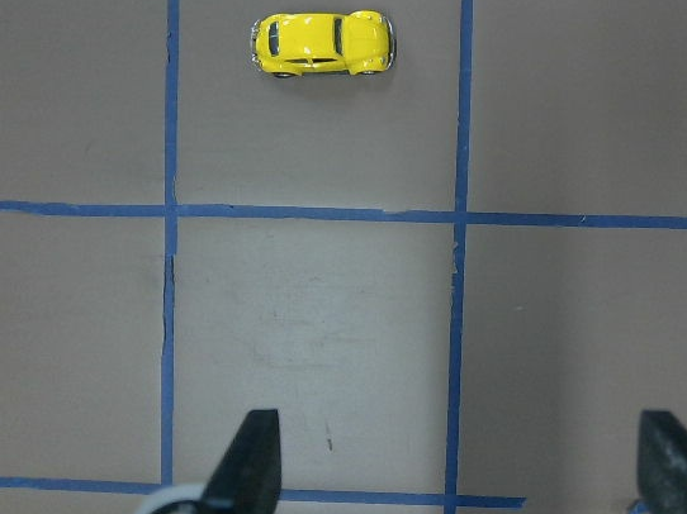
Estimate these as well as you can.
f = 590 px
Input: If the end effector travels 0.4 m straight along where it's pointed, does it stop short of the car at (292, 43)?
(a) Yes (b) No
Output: (b)
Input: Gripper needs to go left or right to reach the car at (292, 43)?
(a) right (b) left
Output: (b)
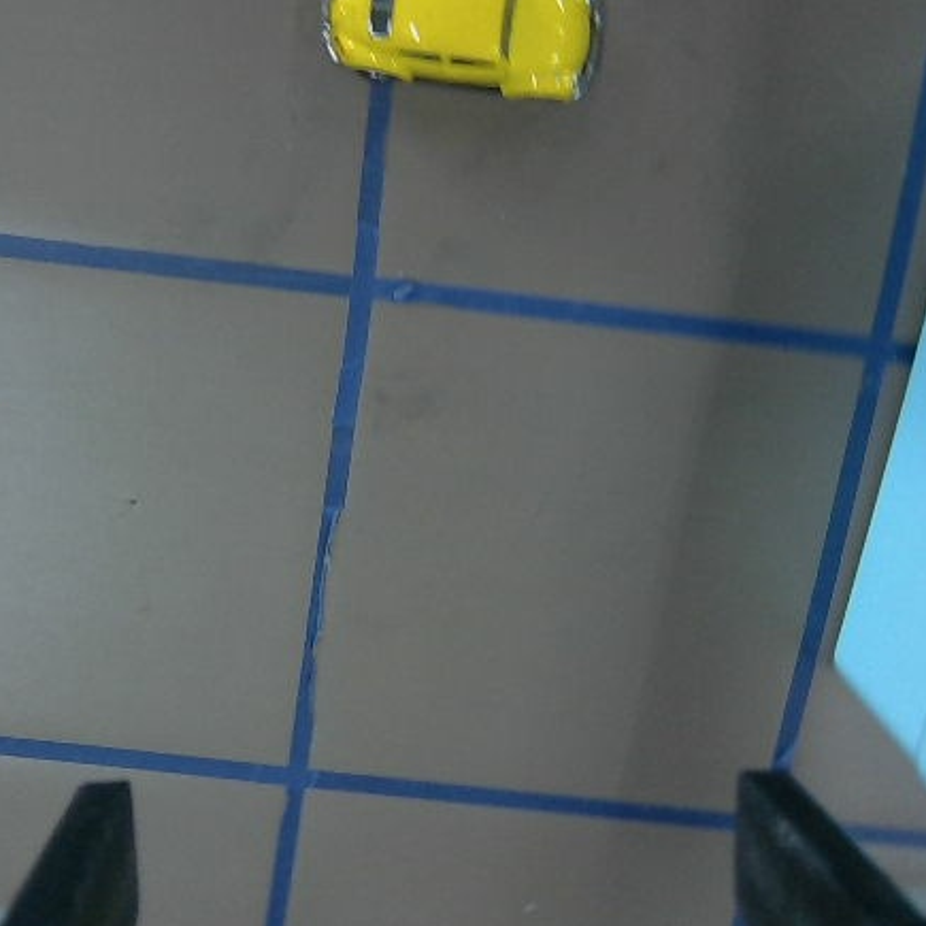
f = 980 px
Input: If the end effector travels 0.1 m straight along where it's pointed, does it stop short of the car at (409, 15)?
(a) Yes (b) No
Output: (a)
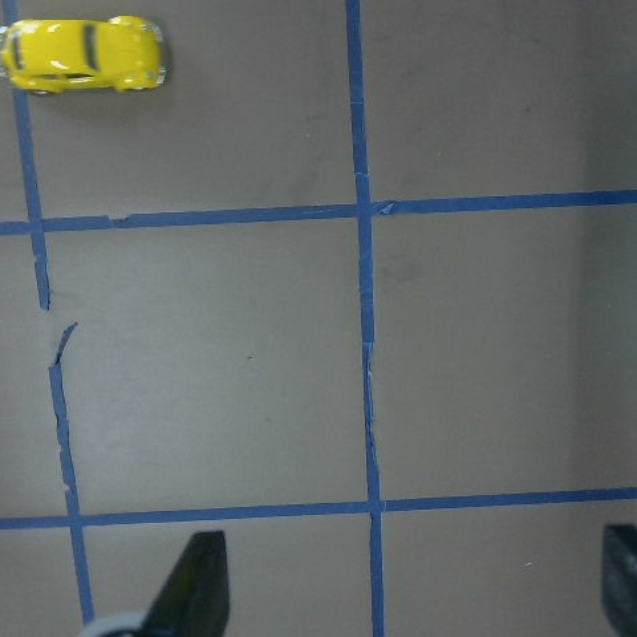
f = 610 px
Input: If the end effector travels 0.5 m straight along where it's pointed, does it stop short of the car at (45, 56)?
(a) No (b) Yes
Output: (a)
